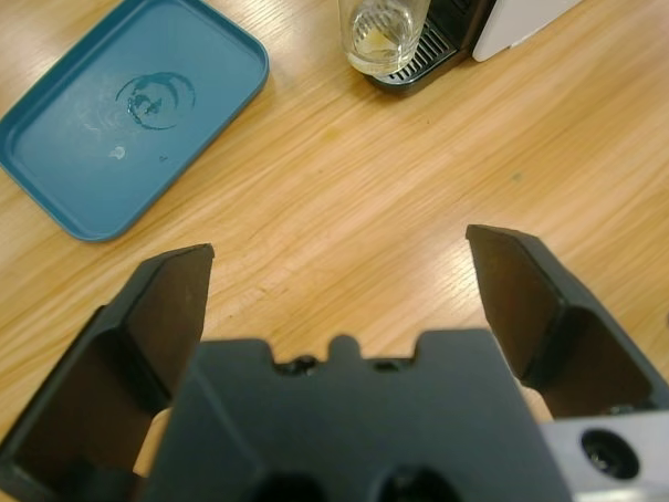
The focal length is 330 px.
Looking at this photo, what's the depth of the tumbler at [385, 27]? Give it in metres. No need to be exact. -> About 0.24 metres.
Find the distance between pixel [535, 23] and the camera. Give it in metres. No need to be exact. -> 0.31 metres, roughly.
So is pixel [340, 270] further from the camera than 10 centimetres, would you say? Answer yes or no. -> yes
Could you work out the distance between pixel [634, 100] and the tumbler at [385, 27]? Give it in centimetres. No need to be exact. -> Just about 26 centimetres.
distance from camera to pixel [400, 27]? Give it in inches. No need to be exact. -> Roughly 10 inches from the viewpoint.
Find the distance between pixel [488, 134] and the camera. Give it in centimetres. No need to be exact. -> 30 centimetres, roughly.
